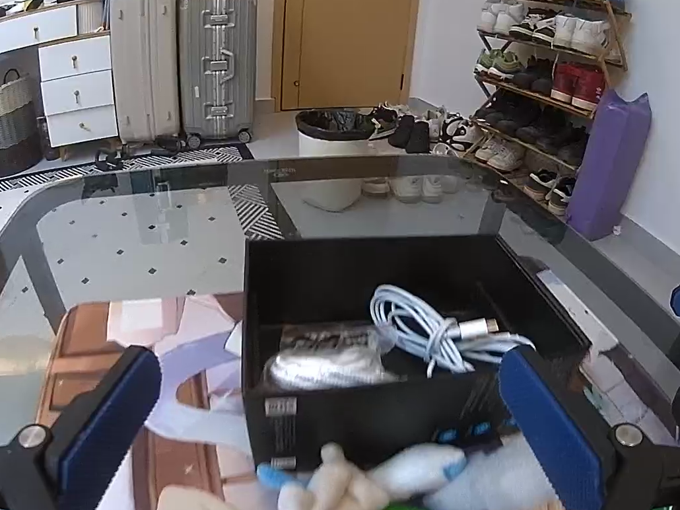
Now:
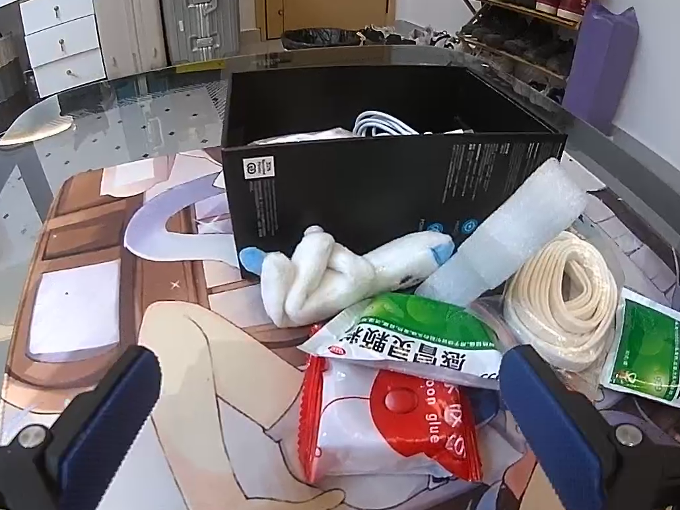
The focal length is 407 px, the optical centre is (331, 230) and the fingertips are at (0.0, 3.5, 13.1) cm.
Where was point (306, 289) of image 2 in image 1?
out of view
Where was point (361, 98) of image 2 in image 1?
[379, 263]
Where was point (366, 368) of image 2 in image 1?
out of view
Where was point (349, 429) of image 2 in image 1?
out of view
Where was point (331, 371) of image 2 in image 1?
out of view
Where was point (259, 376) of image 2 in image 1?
out of view
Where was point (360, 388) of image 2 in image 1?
out of view
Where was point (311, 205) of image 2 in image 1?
[328, 415]
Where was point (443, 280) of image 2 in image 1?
[451, 497]
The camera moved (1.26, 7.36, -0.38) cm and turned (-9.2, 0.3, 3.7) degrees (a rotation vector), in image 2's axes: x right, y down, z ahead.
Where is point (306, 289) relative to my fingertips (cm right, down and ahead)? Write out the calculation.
Same point in image 1: out of view, so can't triangulate
Depth ≈ 16.4 cm
Right of the camera = (x - centre x) · depth / focal length = (306 - 331) · 16.4 / 407 = -1.0 cm
Down from the camera = (y - centre y) · depth / focal length = (289 - 230) · 16.4 / 407 = 2.4 cm
Offset = (right, down, depth) - fingertips = (-1.0, 2.4, 16.4) - (0.0, 3.5, 13.1) = (-1.0, -1.1, 3.3) cm
Between the fingers? no
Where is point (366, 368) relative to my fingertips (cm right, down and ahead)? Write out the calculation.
Same point in image 1: out of view, so can't triangulate
Depth ≈ 14.7 cm
Right of the camera ≈ 1.3 cm
Down from the camera ≈ 5.2 cm
Offset = (right, down, depth) - fingertips = (1.3, 5.2, 14.7) - (0.0, 3.5, 13.1) = (1.3, 1.7, 1.6) cm
Between the fingers? no
